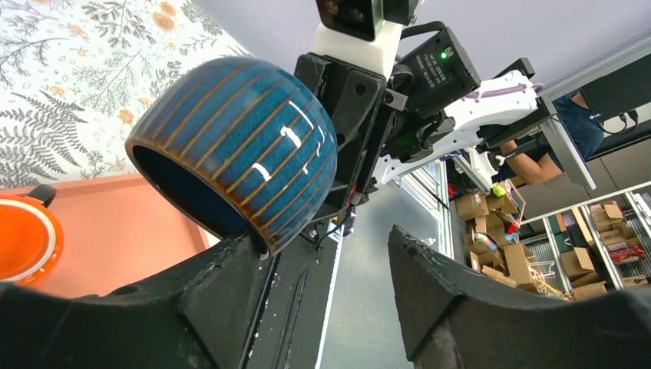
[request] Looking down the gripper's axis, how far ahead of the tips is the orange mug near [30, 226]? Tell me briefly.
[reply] 7.0 centimetres ahead.
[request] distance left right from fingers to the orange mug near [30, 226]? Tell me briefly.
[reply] 24.7 centimetres left, more or less.
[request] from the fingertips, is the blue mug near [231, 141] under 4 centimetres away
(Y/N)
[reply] N.
